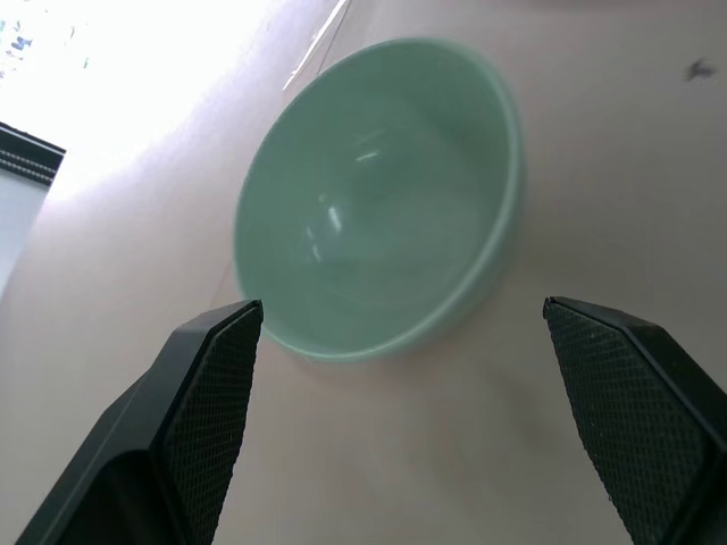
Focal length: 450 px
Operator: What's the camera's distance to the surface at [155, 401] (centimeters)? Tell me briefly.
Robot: The camera is separated from the surface at [155, 401] by 6.2 cm.
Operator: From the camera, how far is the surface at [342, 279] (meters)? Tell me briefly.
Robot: The surface at [342, 279] is at a depth of 0.209 m.
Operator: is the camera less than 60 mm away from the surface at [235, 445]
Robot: no
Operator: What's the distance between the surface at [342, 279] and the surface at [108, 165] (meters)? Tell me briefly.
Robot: The surface at [342, 279] and the surface at [108, 165] are 0.417 m apart.
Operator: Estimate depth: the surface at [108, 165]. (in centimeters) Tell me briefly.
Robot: The surface at [108, 165] sits 49.6 cm from the camera.
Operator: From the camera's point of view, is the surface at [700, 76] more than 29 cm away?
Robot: no
